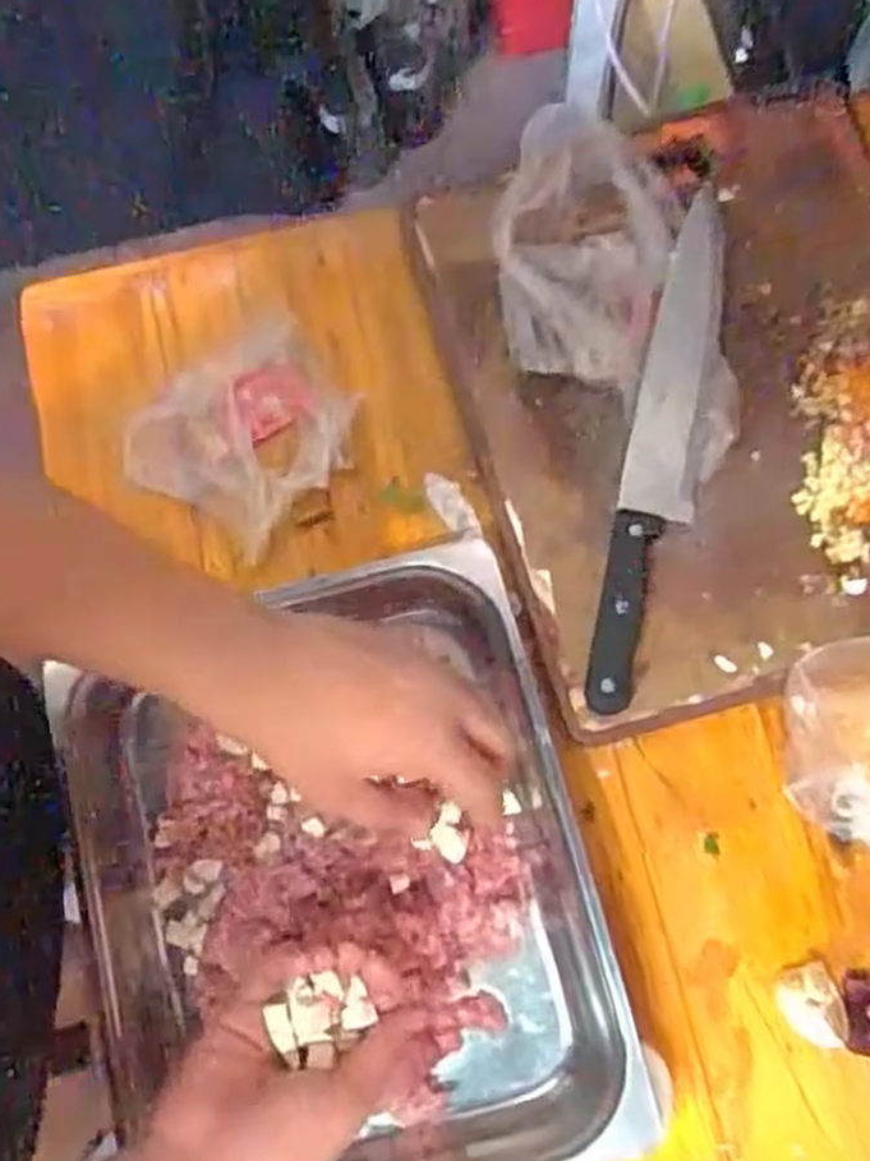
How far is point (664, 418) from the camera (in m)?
0.572
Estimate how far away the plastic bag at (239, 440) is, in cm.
61.7
